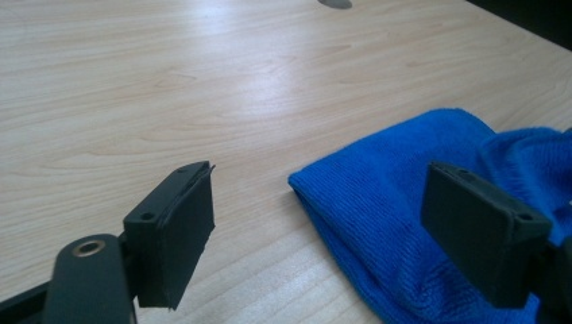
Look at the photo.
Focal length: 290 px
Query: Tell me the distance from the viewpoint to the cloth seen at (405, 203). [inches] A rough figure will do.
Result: It's about 6 inches away.
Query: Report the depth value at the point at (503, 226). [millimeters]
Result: About 67 millimeters.
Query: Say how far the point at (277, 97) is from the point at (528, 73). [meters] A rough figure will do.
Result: Roughly 0.31 meters.
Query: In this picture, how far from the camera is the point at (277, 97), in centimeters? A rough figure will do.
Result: Around 24 centimeters.
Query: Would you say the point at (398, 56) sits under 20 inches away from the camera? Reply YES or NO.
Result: YES.
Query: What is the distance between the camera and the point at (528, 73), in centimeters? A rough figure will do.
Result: 34 centimeters from the camera.
